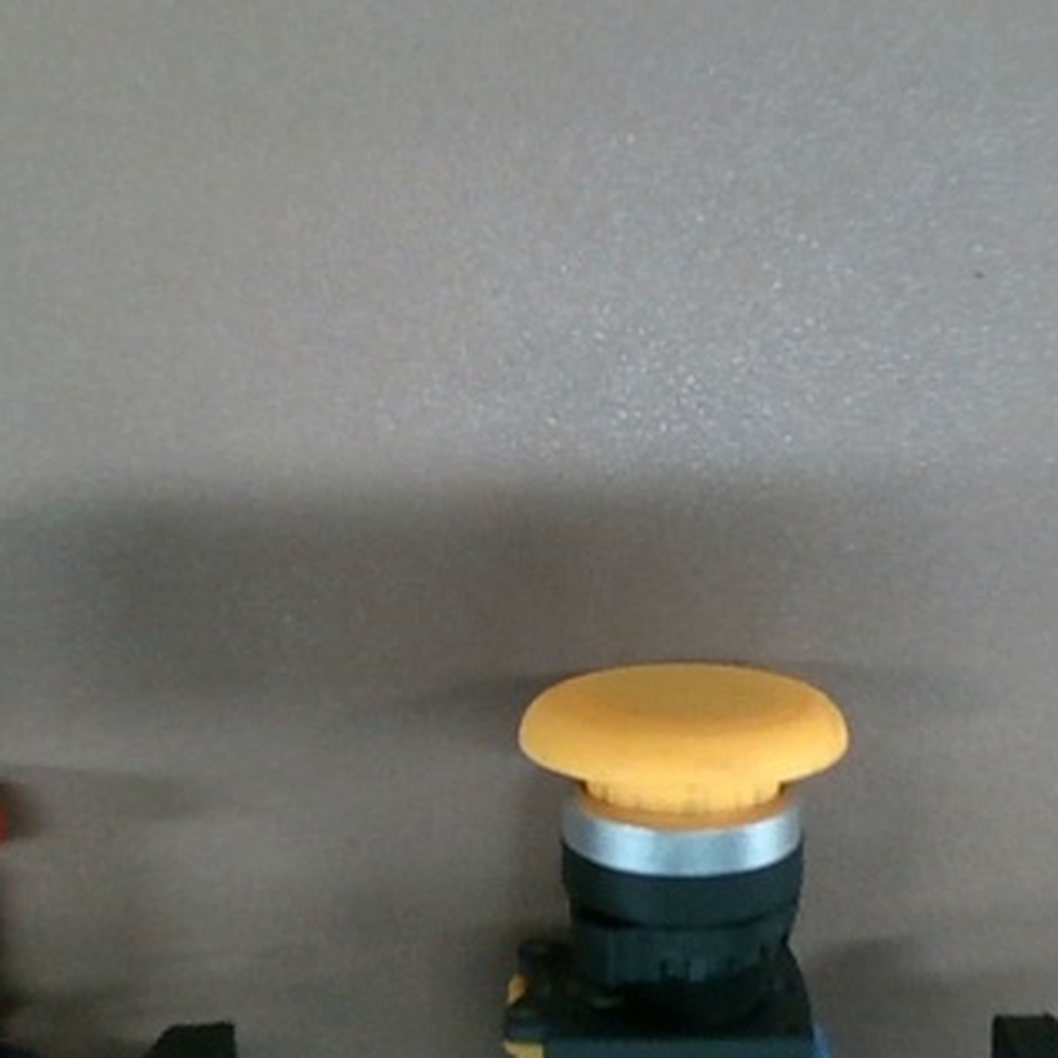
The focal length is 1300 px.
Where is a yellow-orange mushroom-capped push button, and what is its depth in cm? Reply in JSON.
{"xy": [674, 744], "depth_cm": 15.4}
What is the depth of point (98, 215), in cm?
16.3
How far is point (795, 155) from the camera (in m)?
0.168
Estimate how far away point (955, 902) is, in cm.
17.9
